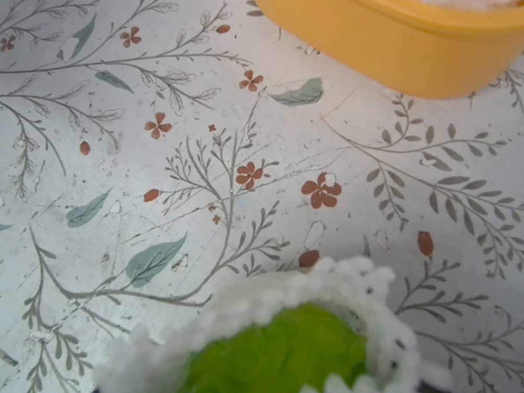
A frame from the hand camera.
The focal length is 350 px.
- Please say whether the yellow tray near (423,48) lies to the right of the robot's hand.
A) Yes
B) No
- A
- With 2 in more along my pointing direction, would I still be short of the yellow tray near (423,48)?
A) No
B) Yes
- B
